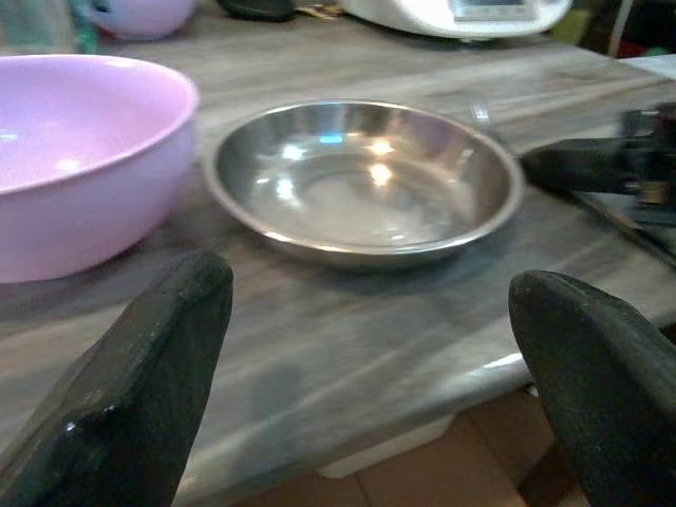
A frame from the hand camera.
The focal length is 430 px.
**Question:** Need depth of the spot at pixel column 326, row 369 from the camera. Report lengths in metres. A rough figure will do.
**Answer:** 0.16

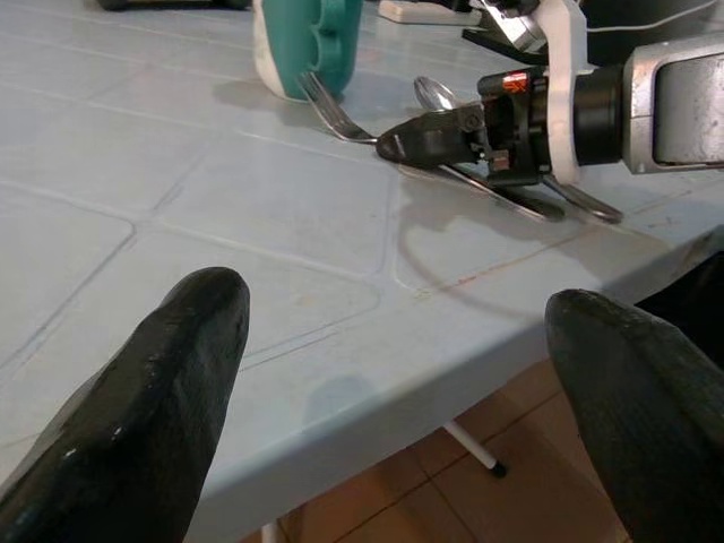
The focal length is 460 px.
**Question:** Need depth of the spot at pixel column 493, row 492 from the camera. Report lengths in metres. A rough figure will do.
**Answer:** 0.88

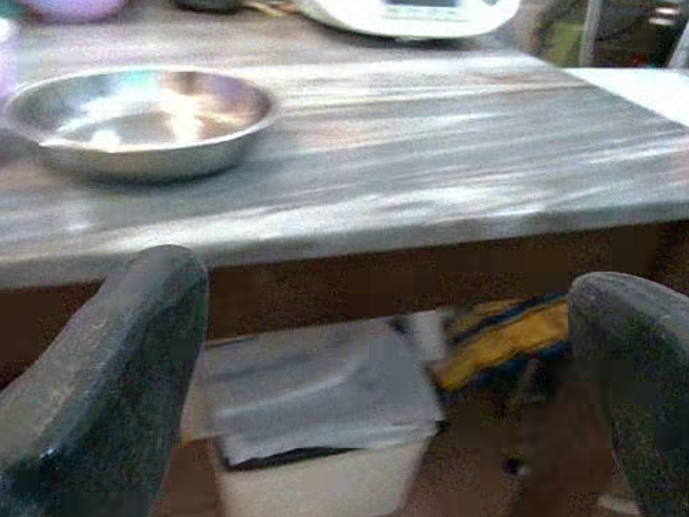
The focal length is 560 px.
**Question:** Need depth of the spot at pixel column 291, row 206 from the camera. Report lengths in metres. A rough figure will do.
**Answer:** 0.30

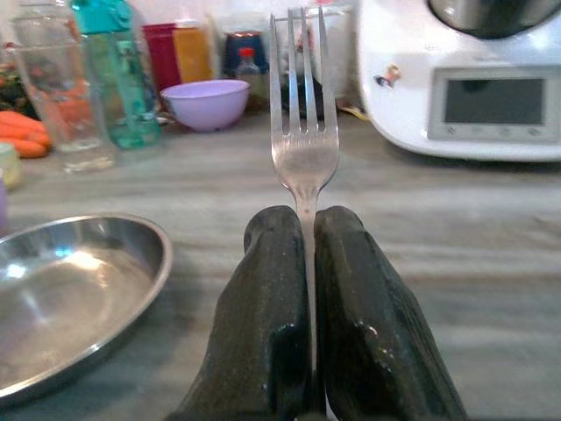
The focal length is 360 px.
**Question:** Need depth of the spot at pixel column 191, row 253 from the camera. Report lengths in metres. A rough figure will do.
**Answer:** 0.27

